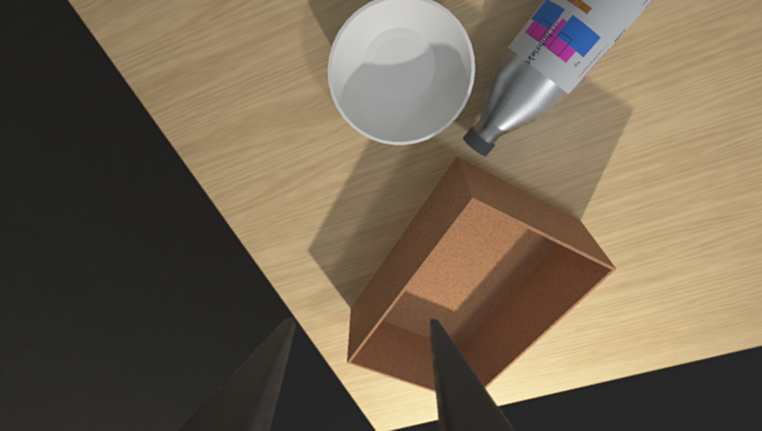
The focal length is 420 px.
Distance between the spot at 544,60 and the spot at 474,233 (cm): 22.8 cm
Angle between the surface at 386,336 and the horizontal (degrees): 90 deg
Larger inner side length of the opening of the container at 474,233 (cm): 25.9 cm
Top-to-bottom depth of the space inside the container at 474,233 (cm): 8.8 cm
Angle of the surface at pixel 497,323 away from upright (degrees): 0 deg
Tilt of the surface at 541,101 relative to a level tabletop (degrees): 10 deg
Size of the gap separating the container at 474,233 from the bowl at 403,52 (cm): 5.2 cm
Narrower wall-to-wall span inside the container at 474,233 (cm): 17.5 cm
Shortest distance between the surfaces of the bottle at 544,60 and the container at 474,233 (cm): 2.6 cm
